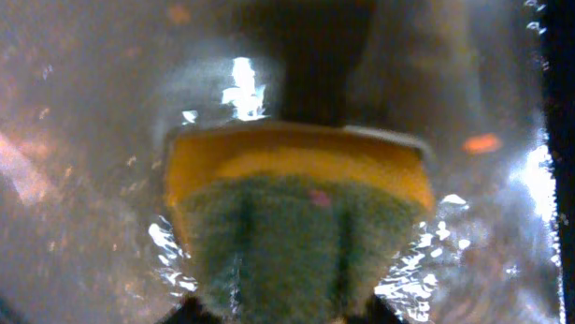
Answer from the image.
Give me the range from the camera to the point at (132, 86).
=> 7.3 centimetres
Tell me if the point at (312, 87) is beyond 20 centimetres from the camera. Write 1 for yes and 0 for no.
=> 0
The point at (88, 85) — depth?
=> 7.3 centimetres
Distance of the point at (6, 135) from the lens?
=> 8.0 centimetres
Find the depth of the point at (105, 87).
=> 7.4 centimetres
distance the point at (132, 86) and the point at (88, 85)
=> 1.1 centimetres
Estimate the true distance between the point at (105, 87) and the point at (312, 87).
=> 5.1 centimetres
